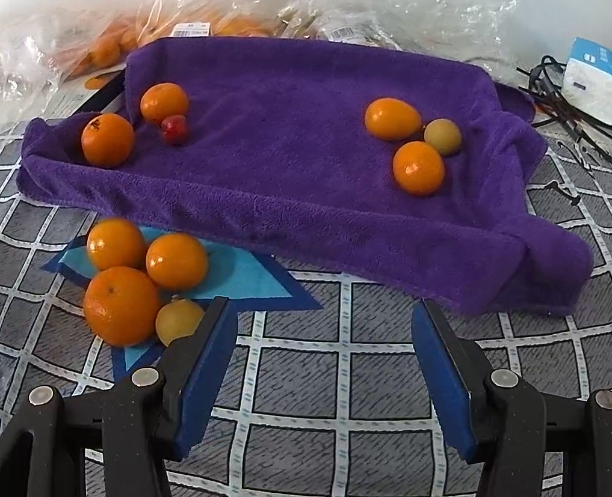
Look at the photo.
From the viewpoint of this photo, pixel x=335, y=354 is 17.2 cm away.
From the lens, pixel x=60, y=263 is about 19.7 cm away.
The 3D distance between pixel x=219, y=407 and pixel x=368, y=431 comes to 6.6 cm.
Measured from the camera, pixel x=460, y=390 is 7.4 cm away.
The photo places pixel x=219, y=407 at a depth of 15.4 cm.
Pixel x=202, y=166 is at a depth of 24.6 cm.
From where the picture was taken, pixel x=348, y=168 is about 24.0 cm away.
